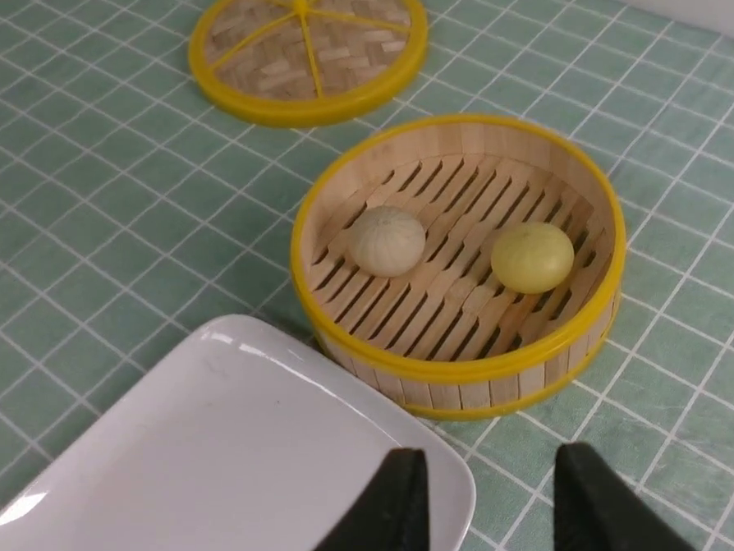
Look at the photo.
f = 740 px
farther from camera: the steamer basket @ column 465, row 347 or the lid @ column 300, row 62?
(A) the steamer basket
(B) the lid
B
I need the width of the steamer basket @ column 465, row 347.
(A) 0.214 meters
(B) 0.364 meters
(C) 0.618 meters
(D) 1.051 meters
A
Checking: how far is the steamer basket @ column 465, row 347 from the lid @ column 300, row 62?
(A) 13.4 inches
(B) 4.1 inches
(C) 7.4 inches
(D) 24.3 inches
A
